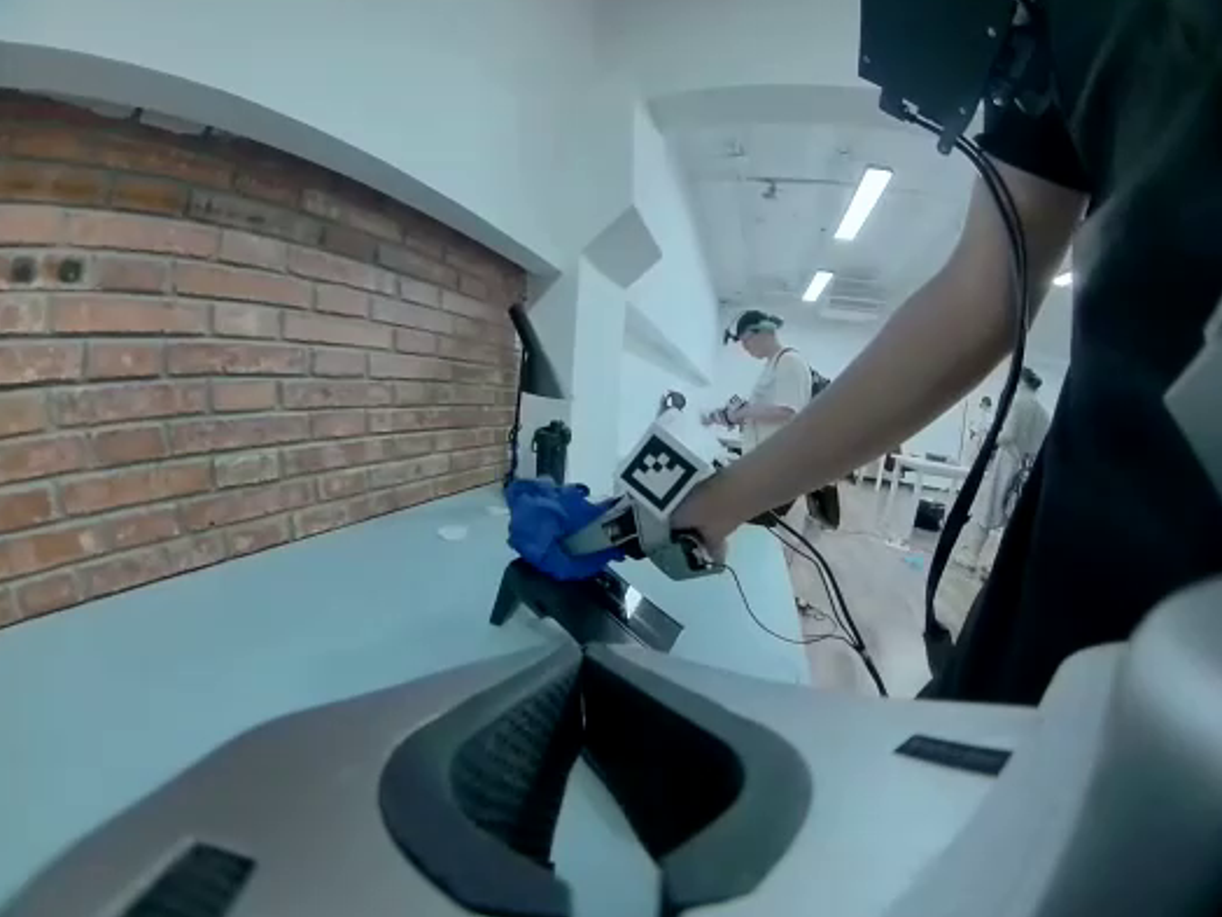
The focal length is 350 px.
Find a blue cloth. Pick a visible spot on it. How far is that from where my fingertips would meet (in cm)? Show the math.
Where the fingertips would meet: at (612, 629), depth ≈ 11.0 cm
Blue cloth: at (549, 512), depth ≈ 39.0 cm
Ahead = object depth - fingertip depth = 39.0 - 11.0 = 28.0 cm
Right of the fingertips ≈ -5.2 cm
Down from the fingertips ≈ -0.3 cm
Straight-line distance = √(ahead² + right² + down²) = √(28.0² + (-5.2)² + (-0.3)²) = 28.5 cm
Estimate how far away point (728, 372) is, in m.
4.602
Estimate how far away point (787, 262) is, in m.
3.666
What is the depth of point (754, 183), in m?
2.400
